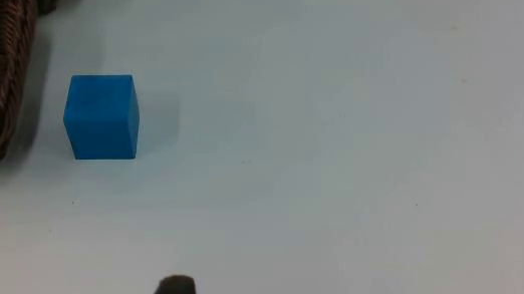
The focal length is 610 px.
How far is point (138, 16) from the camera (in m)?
0.621
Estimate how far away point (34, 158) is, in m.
0.504
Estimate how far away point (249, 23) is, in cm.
61.1
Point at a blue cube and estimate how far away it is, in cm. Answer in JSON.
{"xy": [102, 115], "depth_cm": 46.5}
